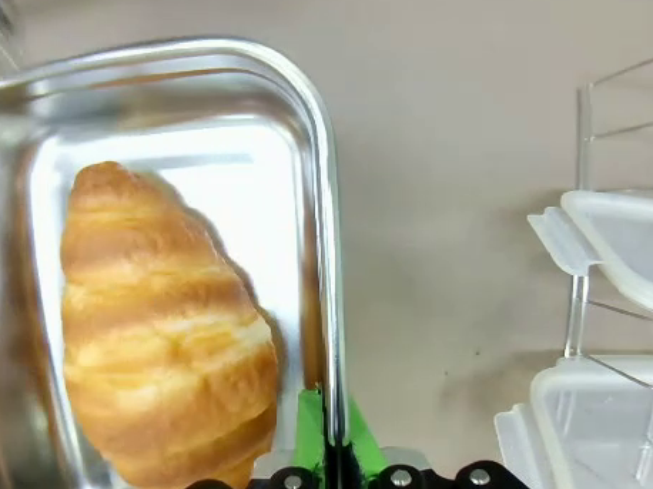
From where the picture was taken, the croissant at x=168, y=340 is about 13.6 centimeters away.
The camera's distance to the spot at x=281, y=139 comes out to 16.3 centimeters.
Depth-wise, of the spot at x=328, y=178 and the spot at x=613, y=10, the nearer is the spot at x=328, y=178.
